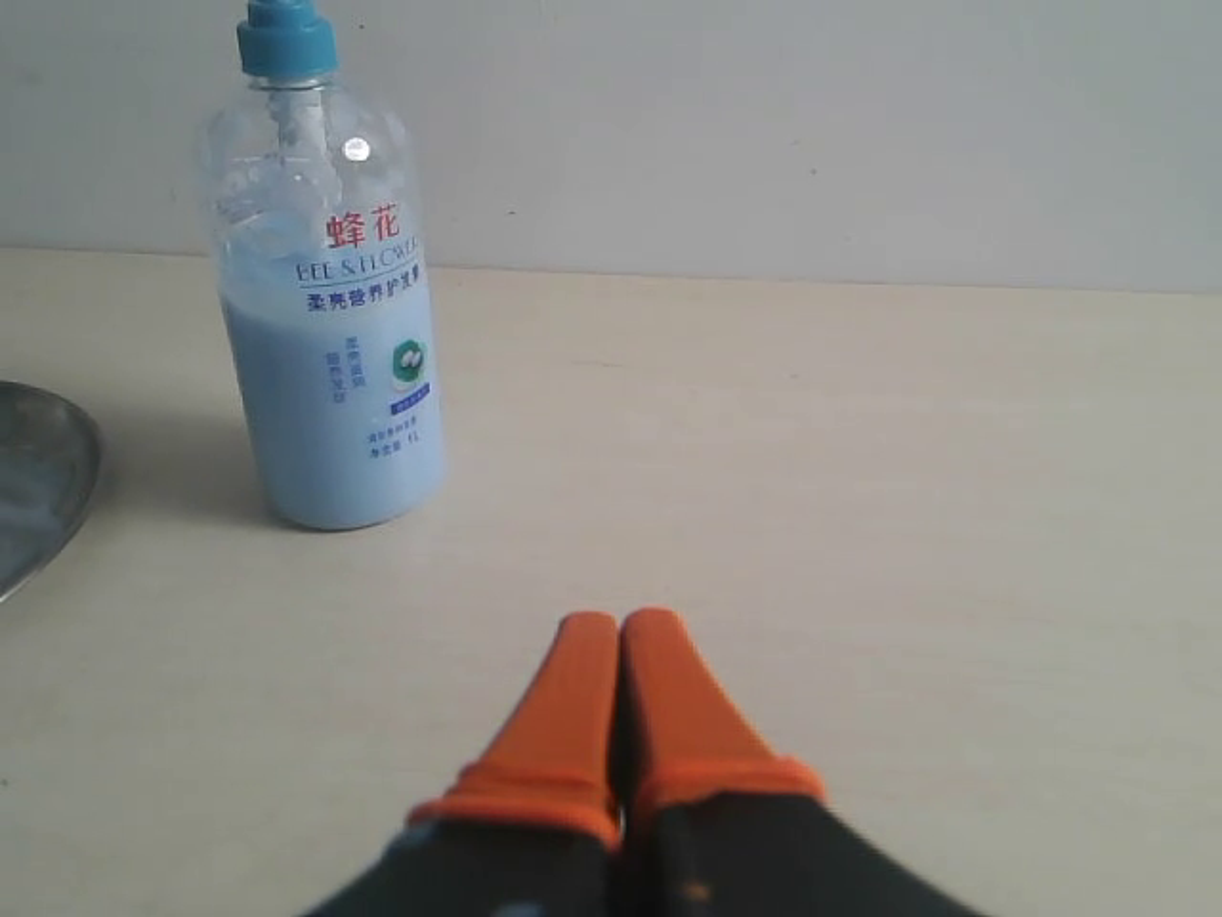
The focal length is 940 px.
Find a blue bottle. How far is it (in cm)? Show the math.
Position in the image: (329, 325)
Edges: (218, 277), (422, 247)
Size in pixels = √((422 - 218)² + (277 - 247)²) = 206 px
Physical size ≈ 8.0 cm
Distance = focal length × physical size / size in pixels = 940 × 8.0 / 206 = 36.5 cm
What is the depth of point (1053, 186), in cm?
62.6
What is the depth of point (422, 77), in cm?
62.4
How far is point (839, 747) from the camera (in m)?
0.33
